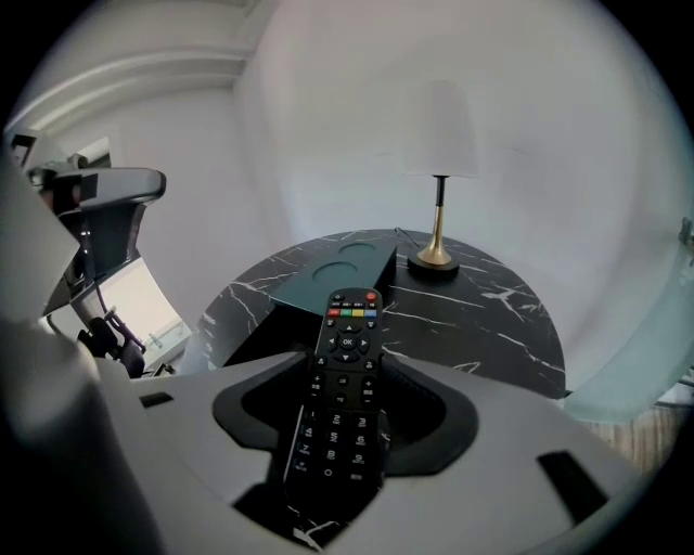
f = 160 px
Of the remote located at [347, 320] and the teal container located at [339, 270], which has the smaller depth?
It looks like the remote is nearer.
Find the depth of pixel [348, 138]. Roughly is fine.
Close to 21 inches.
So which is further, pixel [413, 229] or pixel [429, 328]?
Probably pixel [413, 229].
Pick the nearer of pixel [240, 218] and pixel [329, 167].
Pixel [329, 167] is the nearer one.
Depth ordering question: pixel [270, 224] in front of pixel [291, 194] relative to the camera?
no
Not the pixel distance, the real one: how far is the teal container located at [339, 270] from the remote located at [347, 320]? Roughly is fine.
7 inches
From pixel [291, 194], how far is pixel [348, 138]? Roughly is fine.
approx 21 inches
